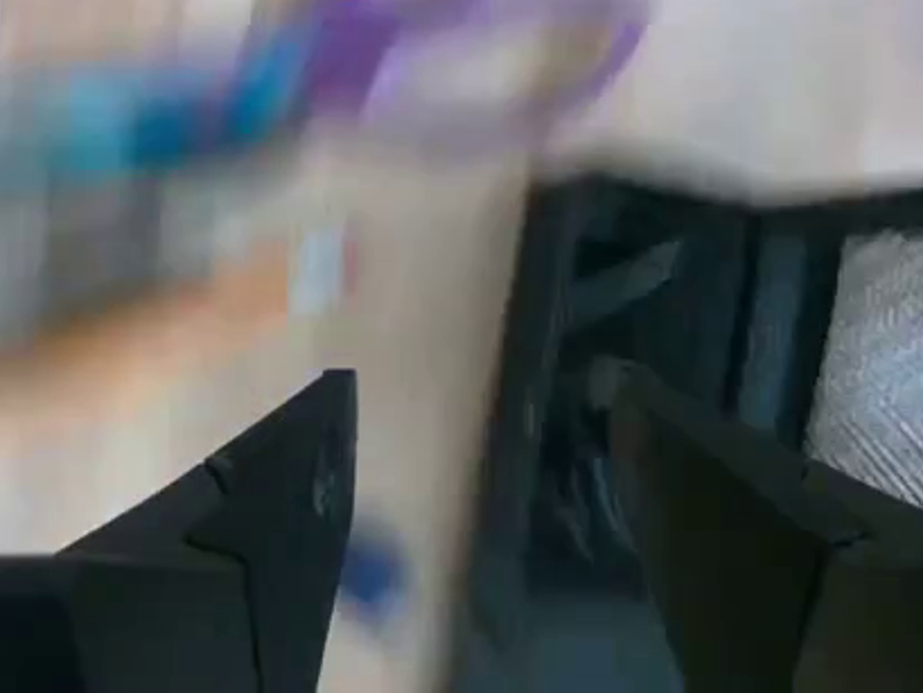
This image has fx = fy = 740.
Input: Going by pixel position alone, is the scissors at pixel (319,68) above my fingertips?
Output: yes
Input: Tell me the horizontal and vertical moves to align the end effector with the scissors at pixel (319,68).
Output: 1.5 inches left / 1.7 inches up
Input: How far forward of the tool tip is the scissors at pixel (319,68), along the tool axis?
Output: 3.8 inches
